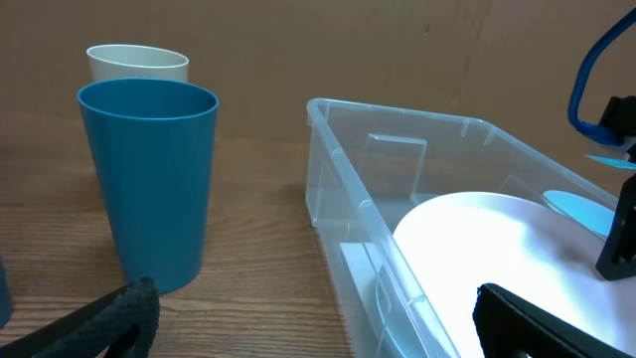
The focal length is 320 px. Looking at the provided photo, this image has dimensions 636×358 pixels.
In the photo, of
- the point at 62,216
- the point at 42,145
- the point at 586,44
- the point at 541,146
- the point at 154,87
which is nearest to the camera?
the point at 154,87

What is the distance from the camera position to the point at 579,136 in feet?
2.300

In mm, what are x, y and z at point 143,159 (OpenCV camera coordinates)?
(-114, -13, 208)

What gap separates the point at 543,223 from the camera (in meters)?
0.308

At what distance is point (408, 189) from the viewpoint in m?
0.504

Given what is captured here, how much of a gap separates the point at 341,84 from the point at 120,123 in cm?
44.1

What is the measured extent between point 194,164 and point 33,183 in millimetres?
290

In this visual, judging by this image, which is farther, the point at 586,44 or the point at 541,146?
the point at 541,146

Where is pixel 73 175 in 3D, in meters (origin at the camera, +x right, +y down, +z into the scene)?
(-0.313, -0.006, 0.406)

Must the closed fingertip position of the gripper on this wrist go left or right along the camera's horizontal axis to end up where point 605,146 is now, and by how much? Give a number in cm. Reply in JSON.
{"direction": "right", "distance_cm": 25.1}

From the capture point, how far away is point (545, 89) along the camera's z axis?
2.083 feet

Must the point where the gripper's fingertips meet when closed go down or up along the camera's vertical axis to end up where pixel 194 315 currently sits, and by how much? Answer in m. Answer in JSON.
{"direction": "down", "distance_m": 0.080}

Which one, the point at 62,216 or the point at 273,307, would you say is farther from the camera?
the point at 62,216

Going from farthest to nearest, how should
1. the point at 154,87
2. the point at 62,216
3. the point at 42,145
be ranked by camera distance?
the point at 42,145
the point at 62,216
the point at 154,87

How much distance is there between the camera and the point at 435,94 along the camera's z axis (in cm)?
61.5

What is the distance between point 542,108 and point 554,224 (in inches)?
18.18

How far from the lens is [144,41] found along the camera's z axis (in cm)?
50.5

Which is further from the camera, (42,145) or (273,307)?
(42,145)

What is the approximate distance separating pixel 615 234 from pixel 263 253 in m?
0.311

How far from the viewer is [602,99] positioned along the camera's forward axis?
0.658 meters

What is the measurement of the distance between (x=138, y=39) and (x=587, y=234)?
62.9 cm

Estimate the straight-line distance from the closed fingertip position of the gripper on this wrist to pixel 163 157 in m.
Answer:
0.162

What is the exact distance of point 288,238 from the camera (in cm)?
37.8

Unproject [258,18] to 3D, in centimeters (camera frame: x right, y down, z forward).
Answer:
(-9.7, -25.7, 51.0)

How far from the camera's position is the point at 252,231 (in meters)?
0.377

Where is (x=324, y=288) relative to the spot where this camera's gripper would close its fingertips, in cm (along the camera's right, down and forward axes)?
(0.6, 7.5, 22.7)

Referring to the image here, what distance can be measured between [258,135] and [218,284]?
0.360m
